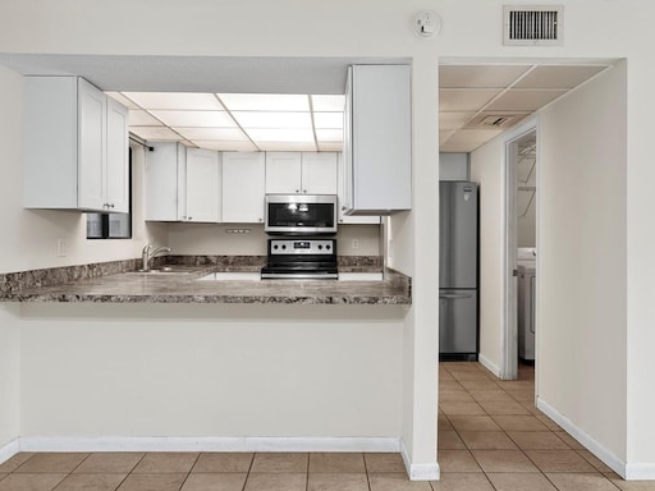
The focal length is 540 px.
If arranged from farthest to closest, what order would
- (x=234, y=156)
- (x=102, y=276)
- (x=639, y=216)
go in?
(x=234, y=156) > (x=102, y=276) > (x=639, y=216)

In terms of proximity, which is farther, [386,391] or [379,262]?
[379,262]

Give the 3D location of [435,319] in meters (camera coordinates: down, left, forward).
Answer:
(0.35, -0.52, 2.62)

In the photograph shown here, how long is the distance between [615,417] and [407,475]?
109 cm

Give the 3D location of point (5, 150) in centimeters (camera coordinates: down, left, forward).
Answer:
(-49, 164, 278)

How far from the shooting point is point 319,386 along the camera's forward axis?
9.77 ft

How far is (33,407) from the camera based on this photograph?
2.97m

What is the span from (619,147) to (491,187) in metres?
2.16

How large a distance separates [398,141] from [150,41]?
129 cm

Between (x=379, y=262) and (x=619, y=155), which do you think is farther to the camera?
(x=379, y=262)

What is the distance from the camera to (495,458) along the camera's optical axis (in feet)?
9.53

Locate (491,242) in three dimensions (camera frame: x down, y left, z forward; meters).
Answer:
(-0.03, -1.46, 4.83)

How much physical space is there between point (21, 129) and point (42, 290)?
2.85 ft

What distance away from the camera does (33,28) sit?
2.60 metres

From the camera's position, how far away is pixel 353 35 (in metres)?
2.61

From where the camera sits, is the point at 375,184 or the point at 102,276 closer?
the point at 375,184

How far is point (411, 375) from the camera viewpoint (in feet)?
8.85

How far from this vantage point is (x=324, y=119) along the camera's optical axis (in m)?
4.13

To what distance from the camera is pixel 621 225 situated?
265cm

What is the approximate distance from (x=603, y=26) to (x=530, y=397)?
8.63 ft

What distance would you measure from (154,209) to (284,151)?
141cm

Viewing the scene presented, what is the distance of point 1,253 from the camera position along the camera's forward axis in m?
2.76

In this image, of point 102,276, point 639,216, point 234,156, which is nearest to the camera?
point 639,216
